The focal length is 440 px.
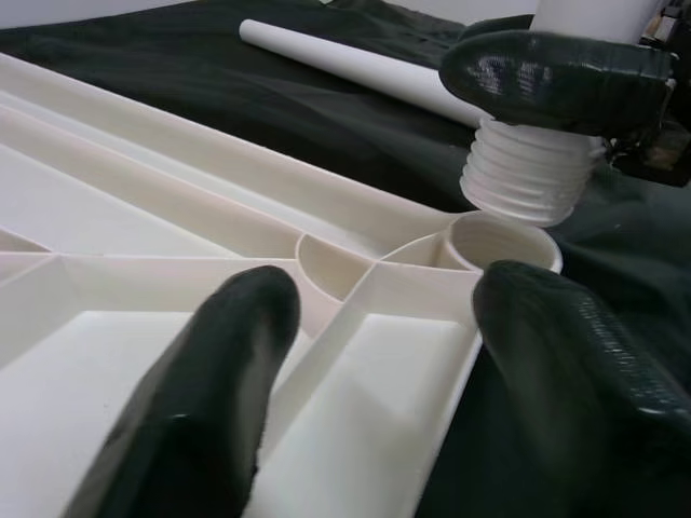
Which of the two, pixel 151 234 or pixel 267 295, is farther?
pixel 151 234

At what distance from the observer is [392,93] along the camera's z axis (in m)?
0.36

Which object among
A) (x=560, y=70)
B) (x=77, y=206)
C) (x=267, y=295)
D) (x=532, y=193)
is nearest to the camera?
(x=267, y=295)

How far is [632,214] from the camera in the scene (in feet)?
0.86

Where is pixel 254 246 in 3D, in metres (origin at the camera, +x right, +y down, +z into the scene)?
(-0.042, -0.005, 0.199)

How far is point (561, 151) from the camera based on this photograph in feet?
0.47

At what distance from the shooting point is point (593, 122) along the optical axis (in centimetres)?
12.7

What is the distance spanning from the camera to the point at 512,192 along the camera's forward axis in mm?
161

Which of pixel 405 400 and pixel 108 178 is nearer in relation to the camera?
pixel 405 400

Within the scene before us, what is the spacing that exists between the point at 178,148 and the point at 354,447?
0.611 ft

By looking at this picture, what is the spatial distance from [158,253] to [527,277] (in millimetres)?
163

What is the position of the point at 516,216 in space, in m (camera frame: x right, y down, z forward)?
(0.063, -0.016, 0.164)

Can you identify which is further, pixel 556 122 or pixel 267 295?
pixel 556 122

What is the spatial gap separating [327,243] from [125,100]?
0.16 meters

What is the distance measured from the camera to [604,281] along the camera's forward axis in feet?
0.71

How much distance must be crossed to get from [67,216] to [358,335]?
154 millimetres

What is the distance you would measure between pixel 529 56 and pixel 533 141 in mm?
29

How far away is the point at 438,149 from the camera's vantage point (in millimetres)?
296

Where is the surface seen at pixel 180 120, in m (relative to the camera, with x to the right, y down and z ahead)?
(-0.090, -0.074, 0.235)

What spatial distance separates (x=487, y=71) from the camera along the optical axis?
132 millimetres

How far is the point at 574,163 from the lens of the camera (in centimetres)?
14.6

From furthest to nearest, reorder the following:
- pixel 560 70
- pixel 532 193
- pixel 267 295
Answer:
pixel 532 193
pixel 560 70
pixel 267 295

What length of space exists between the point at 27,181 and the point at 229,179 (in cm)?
10.4
